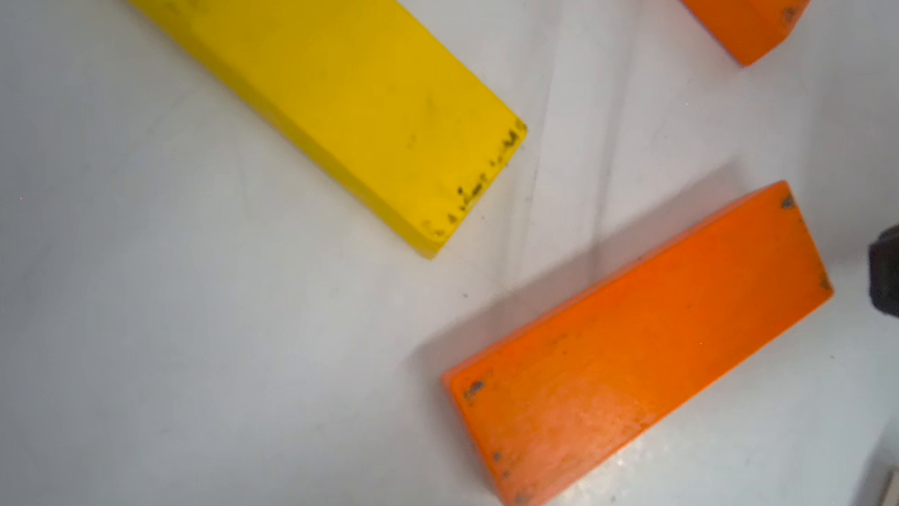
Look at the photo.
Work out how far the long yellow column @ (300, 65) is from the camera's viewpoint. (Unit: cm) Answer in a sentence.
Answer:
The camera is separated from the long yellow column @ (300, 65) by 8.0 centimeters.
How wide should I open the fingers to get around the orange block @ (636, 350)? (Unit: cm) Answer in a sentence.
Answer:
A gripper closing on the orange block @ (636, 350) needs an opening of about 2.9 centimeters.
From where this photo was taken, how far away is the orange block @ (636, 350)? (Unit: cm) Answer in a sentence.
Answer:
Seen from the camera, the orange block @ (636, 350) lies at a depth of 9.5 centimeters.
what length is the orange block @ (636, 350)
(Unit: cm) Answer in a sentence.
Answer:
Measured along its longest side, the orange block @ (636, 350) is about 8.5 centimeters.
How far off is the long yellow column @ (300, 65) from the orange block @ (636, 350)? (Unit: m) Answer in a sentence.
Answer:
As the crow flies, the orange block @ (636, 350) to the long yellow column @ (300, 65) is 0.078 meters.
